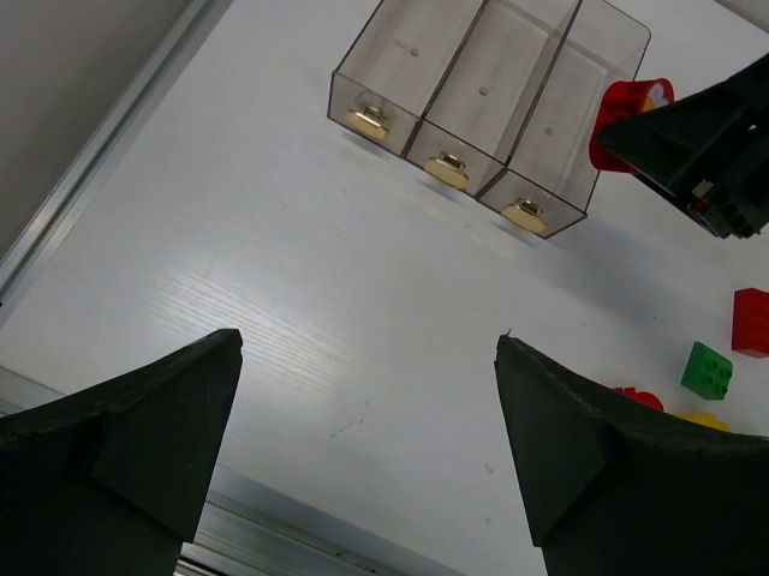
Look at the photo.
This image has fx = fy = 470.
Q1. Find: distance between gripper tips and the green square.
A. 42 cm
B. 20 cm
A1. A.

